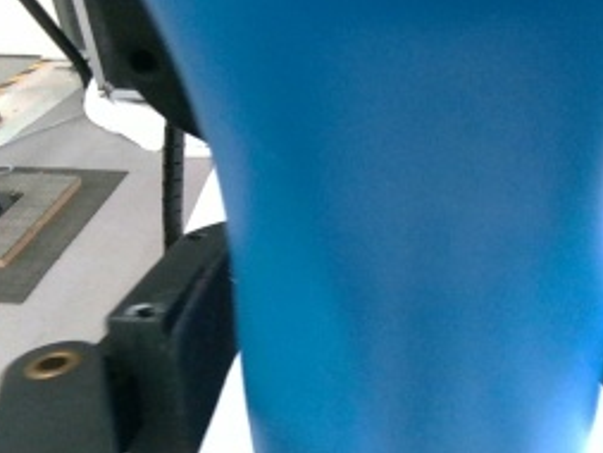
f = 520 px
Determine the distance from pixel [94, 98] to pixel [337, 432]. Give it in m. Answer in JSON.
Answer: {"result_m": 2.48}
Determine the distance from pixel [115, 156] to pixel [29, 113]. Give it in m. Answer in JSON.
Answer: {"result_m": 0.64}
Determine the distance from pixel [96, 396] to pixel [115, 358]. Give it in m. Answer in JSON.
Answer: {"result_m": 0.01}
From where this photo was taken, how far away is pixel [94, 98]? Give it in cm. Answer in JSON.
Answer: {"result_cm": 232}
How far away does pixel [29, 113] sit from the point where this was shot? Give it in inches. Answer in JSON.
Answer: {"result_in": 92}
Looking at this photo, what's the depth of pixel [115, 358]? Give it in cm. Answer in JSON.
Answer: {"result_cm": 8}
